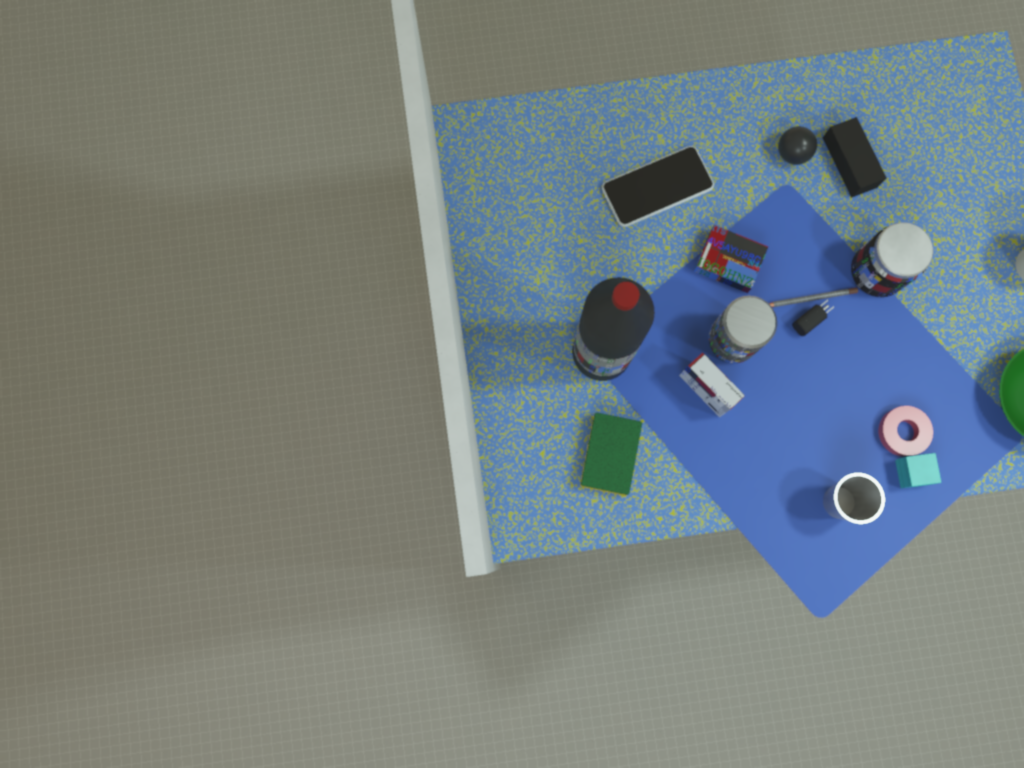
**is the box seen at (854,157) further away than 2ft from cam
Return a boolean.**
true

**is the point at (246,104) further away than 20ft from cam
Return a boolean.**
false

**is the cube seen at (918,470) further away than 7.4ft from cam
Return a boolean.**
false

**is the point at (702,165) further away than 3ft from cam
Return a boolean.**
true

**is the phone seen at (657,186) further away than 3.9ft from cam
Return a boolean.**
true

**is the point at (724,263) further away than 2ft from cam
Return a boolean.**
true

